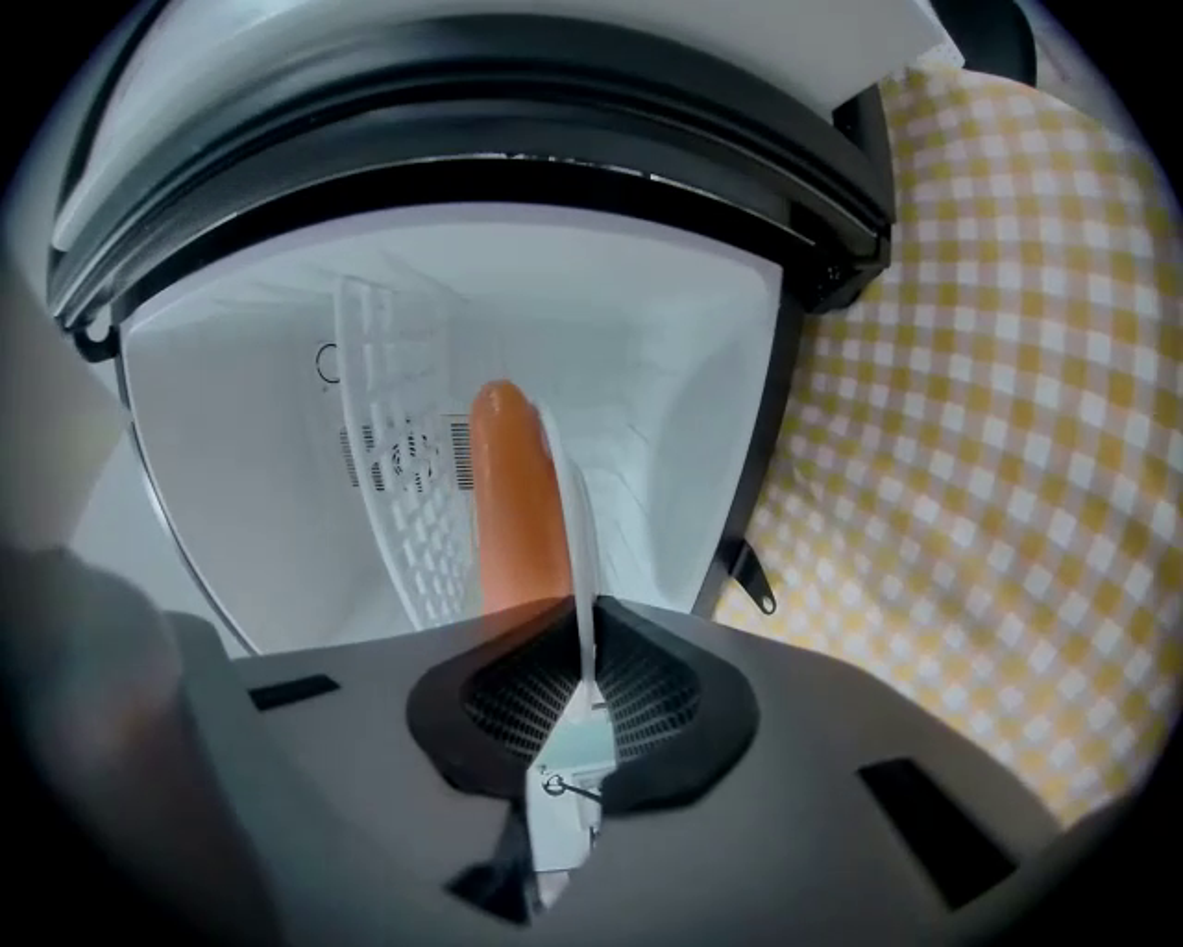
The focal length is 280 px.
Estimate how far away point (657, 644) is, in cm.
7.0
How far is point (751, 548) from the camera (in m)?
0.17
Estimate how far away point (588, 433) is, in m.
0.32
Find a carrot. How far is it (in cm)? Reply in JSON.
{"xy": [520, 502], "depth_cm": 10.2}
